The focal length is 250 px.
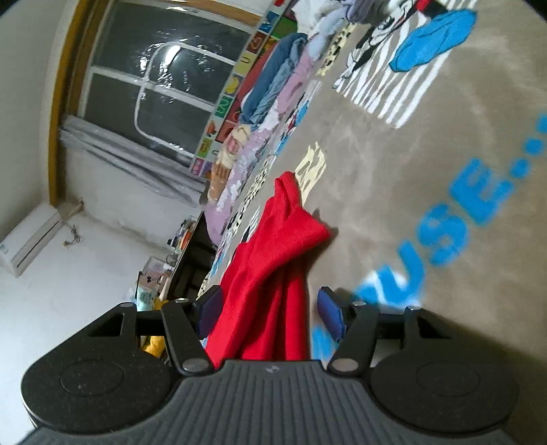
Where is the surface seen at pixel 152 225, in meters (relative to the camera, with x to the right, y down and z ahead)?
(-1.103, -0.065, 2.230)

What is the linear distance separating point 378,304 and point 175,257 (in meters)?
2.157

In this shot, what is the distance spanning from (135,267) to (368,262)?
2345 mm

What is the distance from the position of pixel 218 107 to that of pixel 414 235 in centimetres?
174.3

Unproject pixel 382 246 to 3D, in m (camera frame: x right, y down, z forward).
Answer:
(0.063, 0.008, 0.133)

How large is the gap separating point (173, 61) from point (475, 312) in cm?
196.8

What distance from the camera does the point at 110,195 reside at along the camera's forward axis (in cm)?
205.6

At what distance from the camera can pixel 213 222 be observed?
1.630 meters

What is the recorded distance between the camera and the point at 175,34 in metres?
1.293

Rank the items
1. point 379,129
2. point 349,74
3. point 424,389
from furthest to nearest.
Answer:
point 349,74 > point 379,129 > point 424,389

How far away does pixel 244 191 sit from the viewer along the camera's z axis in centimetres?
121.3

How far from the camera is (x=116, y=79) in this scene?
148.2cm

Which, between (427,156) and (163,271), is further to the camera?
(163,271)

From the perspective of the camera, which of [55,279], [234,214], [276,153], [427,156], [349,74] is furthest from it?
[55,279]

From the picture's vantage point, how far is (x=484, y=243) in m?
0.071

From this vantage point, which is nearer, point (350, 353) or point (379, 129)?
point (350, 353)

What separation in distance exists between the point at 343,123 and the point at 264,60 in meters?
1.316

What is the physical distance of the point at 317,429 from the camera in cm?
3.6

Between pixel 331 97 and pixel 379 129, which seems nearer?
pixel 379 129

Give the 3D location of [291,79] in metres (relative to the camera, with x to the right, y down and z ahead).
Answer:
(0.101, -0.707, 1.036)

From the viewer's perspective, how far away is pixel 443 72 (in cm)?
11.6

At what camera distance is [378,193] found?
15.6 centimetres

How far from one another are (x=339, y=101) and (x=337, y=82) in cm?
7.8
